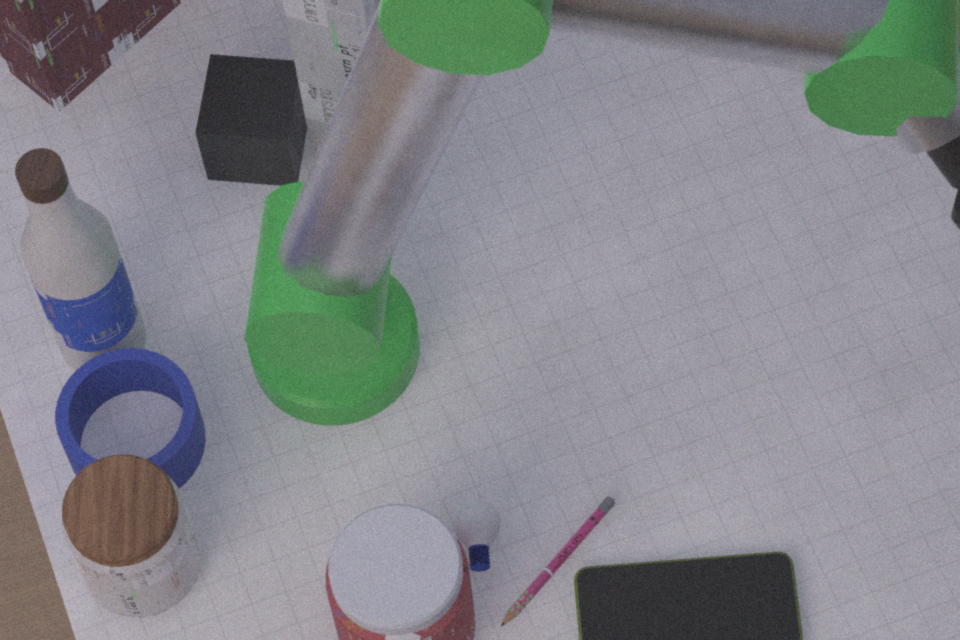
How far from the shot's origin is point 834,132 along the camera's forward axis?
74.37 inches

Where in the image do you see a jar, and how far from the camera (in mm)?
[130,536], 1662 mm

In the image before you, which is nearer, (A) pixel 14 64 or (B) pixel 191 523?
(B) pixel 191 523

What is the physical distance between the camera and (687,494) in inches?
69.57

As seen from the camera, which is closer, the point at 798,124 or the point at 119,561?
the point at 119,561

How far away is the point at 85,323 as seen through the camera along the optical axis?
5.753 feet

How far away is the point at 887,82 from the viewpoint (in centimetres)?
153.6

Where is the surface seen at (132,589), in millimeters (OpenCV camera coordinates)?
(-221, 171, 1694)

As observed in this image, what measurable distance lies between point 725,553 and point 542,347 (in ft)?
0.635

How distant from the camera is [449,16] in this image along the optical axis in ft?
4.456

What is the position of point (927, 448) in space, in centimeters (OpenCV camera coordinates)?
(29.8, 8.5, 177.5)

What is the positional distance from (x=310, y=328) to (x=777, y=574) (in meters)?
0.342

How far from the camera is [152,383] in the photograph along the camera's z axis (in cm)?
180.5

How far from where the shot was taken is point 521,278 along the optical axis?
1846mm

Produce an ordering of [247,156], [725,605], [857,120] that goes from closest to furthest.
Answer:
1. [857,120]
2. [725,605]
3. [247,156]

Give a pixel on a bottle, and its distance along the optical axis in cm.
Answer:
(75,264), 169.4 cm

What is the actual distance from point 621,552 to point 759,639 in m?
0.109

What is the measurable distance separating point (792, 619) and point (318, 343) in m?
0.352

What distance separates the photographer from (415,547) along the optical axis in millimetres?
1640
